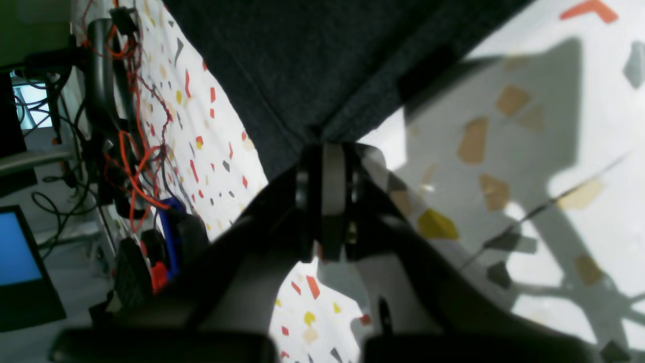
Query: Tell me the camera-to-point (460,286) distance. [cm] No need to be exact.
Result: 6 centimeters
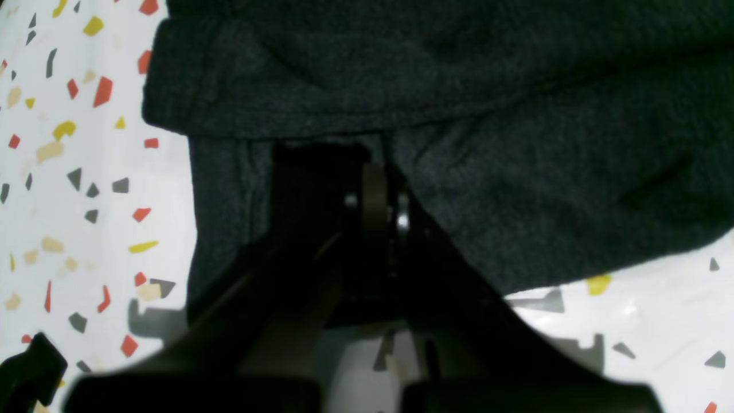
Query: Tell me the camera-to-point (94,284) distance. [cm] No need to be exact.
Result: 15 centimeters
